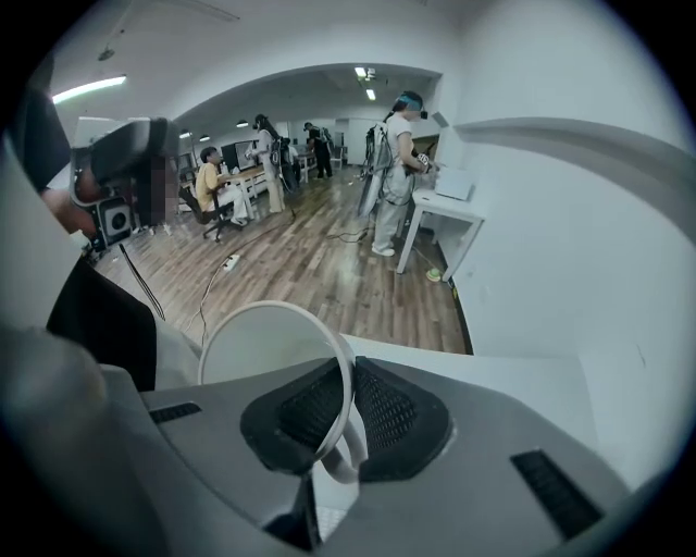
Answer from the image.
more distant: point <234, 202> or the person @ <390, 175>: Point <234, 202>.
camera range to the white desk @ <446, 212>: 4 feet.
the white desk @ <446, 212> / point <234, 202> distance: 9 feet.
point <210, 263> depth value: 6 feet.
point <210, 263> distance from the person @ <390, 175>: 7 feet.
